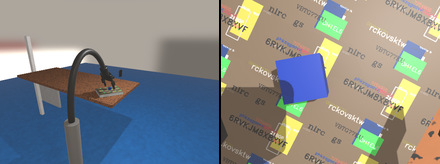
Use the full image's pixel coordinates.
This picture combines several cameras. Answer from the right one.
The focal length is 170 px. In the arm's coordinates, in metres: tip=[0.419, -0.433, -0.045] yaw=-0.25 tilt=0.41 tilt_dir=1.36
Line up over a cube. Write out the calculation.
Cube: at (302, 78)
Where the gripper would land: (332, 105)
Gap right in the image ~ -0.015 m
Gap up in the image ~ 0.019 m
Image right, in the arm's axes = (cos(yaw), sin(yaw)) = (cos(-0.25), sin(-0.25)) = (0.969, -0.247)
Image up, in the arm's axes = (-sin(yaw), cos(yaw)) = (0.247, 0.969)
Move = gap right * image right + gap up * image up = -0.015 * (0.969, -0.247) + 0.019 * (0.247, 0.969) = (-0.010, 0.022) m
New position = tip + move = (0.419, -0.433) + (-0.010, 0.022) = (0.409, -0.411) m
Distance to move = sqrt((-0.010)**2 + 0.022**2) = 0.024 m
Lined up to begin with (within 0.02 m)? 0.024 >= 0.02, so no
